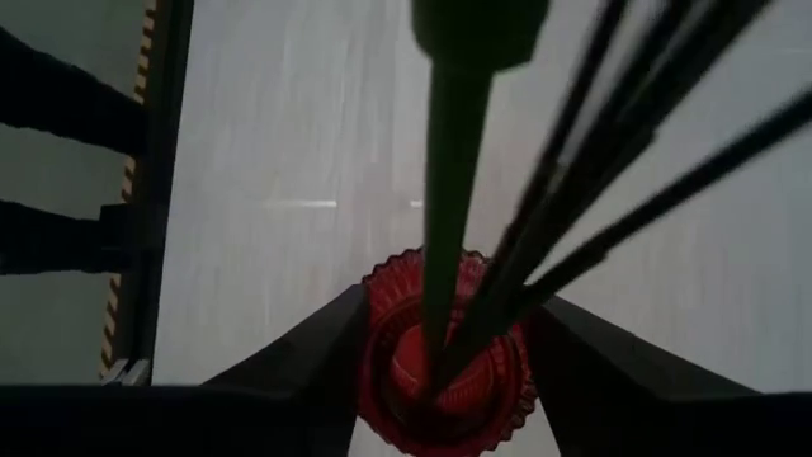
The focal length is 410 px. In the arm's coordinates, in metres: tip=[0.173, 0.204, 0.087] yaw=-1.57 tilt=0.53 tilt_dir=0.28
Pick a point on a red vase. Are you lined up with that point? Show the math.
Red vase: at (475, 414)
Where the gripper would land: (449, 300)
Error right in the picture ≈ 0.006 m
Error up in the picture ≈ -0.026 m
Picture right, in the arm's axes = (cos(yaw), sin(yaw)) = (cos(-1.57), sin(-1.57)) = (0.001, -1.000)
Picture up, in the arm's axes = (-sin(yaw), cos(yaw)) = (1.000, 0.001)
Move = error right × picture right + error up × picture up = 0.006 × (0.001, -1.000) + (-0.026) × (1.000, 0.001) = (-0.026, -0.006) m
Goal = tip + move = (0.173, 0.204) + (-0.026, -0.006) = (0.147, 0.198) m
Length of the move = √((-0.026)² + (-0.006)²) = 0.027 m
Lined up (within 0.02 m)? 0.027 ≥ 0.02, so no
